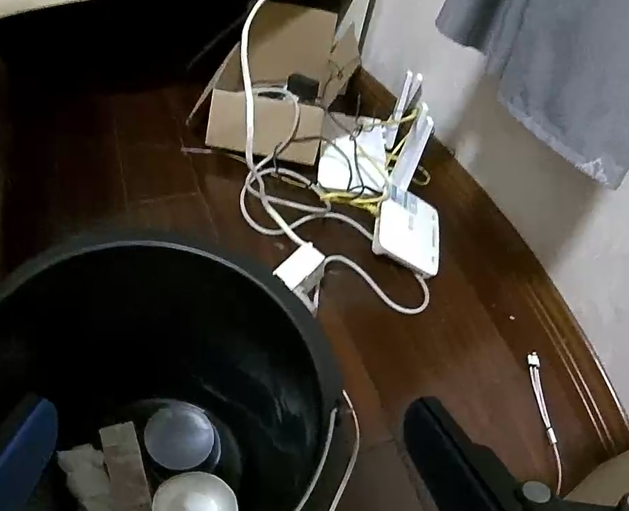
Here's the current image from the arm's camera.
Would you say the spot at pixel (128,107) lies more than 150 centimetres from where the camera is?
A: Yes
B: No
B
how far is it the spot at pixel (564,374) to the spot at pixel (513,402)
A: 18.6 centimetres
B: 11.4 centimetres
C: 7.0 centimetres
B
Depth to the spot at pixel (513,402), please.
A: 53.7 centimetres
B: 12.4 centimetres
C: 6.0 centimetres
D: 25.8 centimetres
A
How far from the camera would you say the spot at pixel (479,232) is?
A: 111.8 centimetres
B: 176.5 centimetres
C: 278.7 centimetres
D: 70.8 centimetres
D
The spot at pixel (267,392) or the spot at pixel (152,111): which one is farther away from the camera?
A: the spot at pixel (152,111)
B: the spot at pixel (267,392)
A
